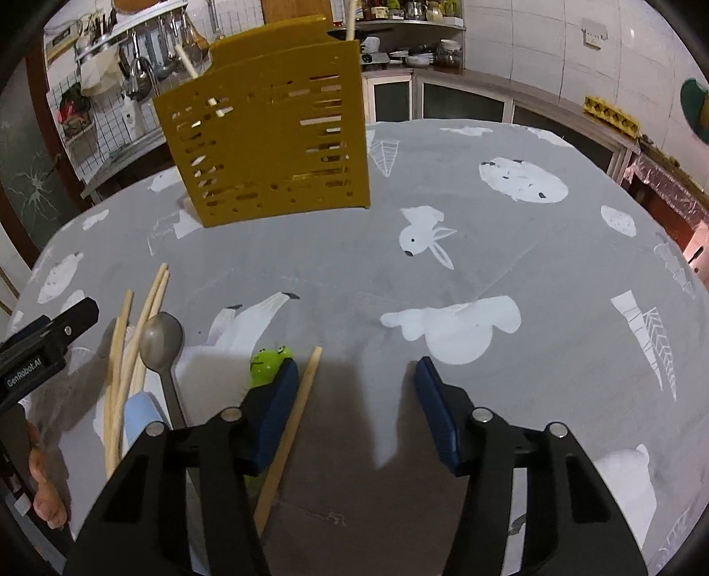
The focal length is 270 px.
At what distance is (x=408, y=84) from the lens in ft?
3.546

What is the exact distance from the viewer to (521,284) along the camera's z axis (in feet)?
0.490

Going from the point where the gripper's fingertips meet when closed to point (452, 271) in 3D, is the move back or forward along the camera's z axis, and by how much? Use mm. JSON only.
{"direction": "forward", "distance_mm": 31}

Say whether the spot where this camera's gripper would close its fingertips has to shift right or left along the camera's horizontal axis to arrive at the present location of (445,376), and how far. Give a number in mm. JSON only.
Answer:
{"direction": "right", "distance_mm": 41}

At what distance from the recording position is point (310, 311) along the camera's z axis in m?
0.150

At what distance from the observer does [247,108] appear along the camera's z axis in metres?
0.144

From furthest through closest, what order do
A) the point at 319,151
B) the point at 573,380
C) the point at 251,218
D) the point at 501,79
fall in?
the point at 501,79, the point at 251,218, the point at 319,151, the point at 573,380

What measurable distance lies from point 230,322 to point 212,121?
0.141 meters

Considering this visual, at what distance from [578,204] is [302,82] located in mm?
279

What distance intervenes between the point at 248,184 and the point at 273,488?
20.1 cm

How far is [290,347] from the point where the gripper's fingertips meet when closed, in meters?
0.037

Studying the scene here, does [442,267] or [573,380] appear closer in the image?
[573,380]

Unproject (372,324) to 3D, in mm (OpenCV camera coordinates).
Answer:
(9, 18, 142)

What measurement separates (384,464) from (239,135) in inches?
8.47

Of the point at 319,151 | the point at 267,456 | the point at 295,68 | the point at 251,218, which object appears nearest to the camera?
the point at 267,456

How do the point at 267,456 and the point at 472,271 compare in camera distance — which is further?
the point at 472,271

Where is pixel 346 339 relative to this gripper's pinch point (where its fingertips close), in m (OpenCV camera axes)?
(-0.006, -0.012, 0.009)

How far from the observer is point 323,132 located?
6.48 inches

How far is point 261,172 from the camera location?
0.184 m

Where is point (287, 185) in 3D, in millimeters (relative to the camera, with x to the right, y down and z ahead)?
(-52, -81, 195)

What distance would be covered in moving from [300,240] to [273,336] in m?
0.077

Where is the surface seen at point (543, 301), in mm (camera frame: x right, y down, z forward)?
(115, 7, 139)

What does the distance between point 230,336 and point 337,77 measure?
17.3 cm

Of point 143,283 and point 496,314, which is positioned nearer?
point 496,314

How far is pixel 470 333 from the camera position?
133 mm

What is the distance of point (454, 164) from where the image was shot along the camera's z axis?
24.7 cm

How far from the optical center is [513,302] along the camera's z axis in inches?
5.58
